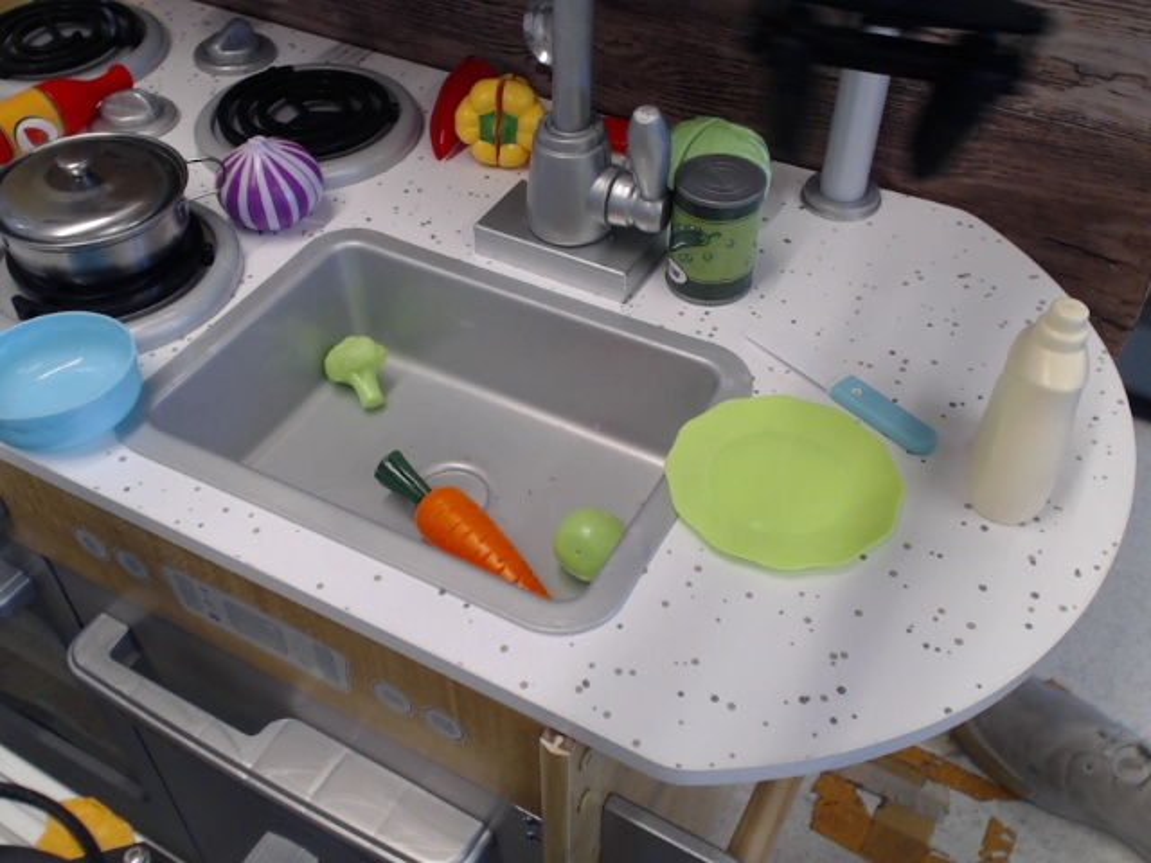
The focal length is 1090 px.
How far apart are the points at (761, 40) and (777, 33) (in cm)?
0.6
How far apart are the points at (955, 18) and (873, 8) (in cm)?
2.9
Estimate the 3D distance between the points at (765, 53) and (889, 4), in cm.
4.6
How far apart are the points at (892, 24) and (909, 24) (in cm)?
0.5
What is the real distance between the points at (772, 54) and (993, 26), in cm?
7.4
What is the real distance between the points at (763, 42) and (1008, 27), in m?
0.082
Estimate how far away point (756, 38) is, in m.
0.388
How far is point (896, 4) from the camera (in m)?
0.364
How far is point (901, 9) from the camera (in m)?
0.365
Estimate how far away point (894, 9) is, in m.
0.365
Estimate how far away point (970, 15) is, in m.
0.370
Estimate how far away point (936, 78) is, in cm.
39.1
